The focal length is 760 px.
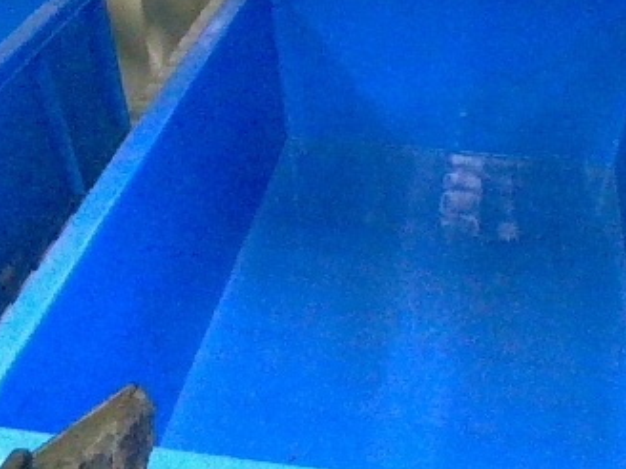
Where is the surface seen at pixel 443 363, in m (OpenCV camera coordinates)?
(0.092, 0.091, 0.529)

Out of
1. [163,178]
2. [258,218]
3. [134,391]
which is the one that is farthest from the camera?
[258,218]

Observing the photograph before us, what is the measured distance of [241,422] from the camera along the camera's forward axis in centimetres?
49.7

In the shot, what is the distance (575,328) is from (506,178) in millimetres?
190

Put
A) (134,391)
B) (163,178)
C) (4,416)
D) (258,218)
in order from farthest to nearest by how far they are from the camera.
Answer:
(258,218), (163,178), (4,416), (134,391)

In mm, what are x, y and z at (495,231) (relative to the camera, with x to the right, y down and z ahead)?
(155, -2, 637)

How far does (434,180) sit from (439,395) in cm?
24.6

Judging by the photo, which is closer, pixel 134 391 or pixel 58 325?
pixel 134 391

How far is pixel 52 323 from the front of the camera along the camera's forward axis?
1.165 feet

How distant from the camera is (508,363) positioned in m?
0.527

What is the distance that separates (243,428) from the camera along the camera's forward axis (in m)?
0.493

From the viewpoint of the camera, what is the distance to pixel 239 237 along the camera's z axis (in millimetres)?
623

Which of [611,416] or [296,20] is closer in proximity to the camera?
[611,416]

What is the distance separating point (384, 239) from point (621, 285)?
7.63 inches

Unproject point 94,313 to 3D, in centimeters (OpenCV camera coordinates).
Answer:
(-10.8, 4.0, 39.2)

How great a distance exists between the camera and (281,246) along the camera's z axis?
2.066 ft

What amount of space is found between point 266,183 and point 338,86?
11.5cm

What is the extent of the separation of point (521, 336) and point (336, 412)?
0.150m

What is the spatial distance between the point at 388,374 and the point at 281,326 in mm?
88

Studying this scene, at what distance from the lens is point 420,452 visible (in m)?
0.474

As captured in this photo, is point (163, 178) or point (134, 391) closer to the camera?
point (134, 391)

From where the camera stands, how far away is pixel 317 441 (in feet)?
1.590

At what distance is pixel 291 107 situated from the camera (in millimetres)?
730
